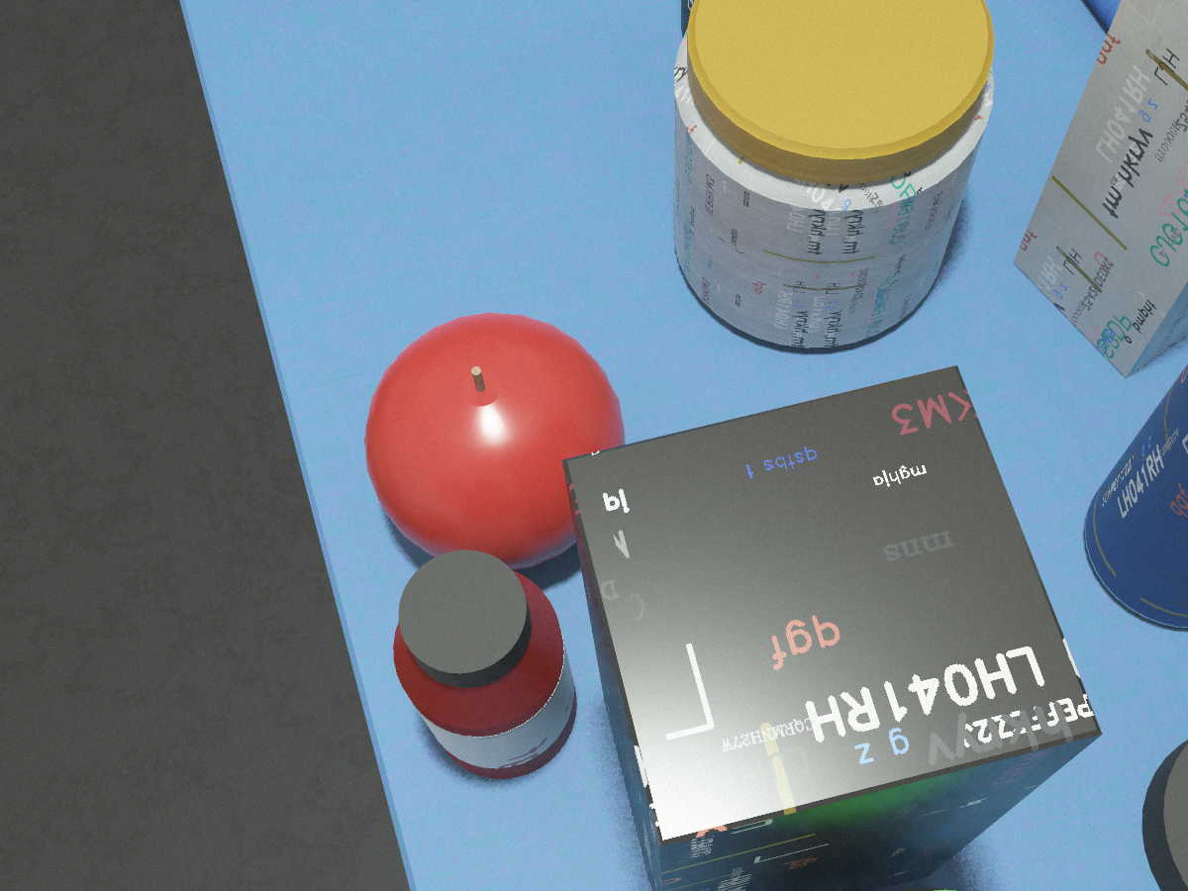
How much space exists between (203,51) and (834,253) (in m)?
0.258

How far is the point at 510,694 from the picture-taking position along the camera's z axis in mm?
342

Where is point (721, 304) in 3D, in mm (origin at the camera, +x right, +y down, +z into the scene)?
(40, -44, 447)

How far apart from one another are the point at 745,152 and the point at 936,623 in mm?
176

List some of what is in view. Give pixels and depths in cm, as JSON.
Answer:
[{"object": "bottle", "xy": [485, 664], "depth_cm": 32.4}]

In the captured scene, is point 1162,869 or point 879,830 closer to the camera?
point 879,830

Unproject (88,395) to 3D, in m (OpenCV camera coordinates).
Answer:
(-0.507, -0.050, 1.424)

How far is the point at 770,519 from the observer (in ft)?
0.811

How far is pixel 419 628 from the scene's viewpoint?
329mm

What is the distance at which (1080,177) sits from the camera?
16.01 inches

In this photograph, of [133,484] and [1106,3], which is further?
[133,484]

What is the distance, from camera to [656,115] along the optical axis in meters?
0.496

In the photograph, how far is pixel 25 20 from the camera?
1.630 meters

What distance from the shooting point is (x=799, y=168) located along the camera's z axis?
0.370m

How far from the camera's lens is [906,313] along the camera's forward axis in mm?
449

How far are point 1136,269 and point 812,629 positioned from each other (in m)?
0.223

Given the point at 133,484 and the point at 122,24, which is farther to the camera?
the point at 122,24

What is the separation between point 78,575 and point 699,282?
3.447 feet
